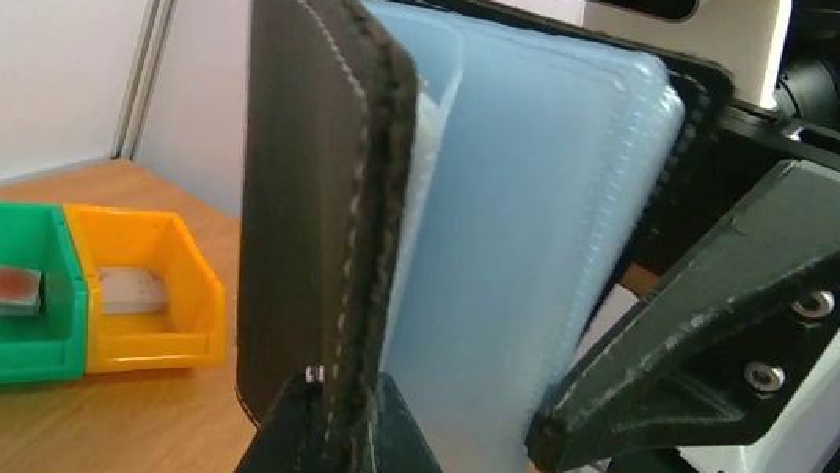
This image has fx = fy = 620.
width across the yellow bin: 11.7 cm
